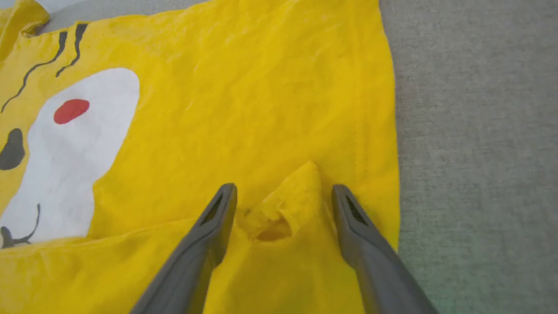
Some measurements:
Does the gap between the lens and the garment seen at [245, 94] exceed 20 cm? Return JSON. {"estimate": false}
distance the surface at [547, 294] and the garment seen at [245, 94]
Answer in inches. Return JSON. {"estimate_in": 5.9}
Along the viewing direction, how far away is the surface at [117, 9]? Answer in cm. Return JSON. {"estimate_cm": 22.6}
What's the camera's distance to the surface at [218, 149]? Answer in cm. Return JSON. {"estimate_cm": 12.6}
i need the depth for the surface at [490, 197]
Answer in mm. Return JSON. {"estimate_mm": 93}
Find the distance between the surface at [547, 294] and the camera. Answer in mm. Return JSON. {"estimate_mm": 79}
